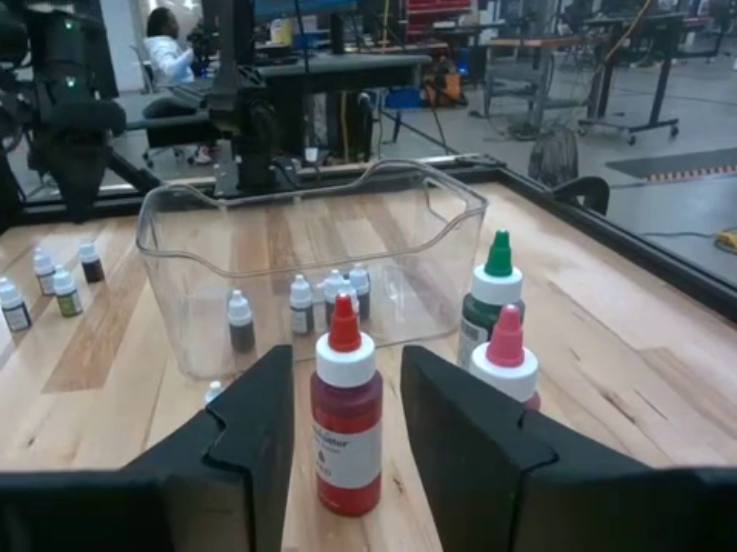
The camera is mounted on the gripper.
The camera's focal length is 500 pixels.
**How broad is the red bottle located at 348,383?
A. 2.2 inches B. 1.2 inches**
B.

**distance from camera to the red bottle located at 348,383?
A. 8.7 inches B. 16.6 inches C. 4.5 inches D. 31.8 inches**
A.

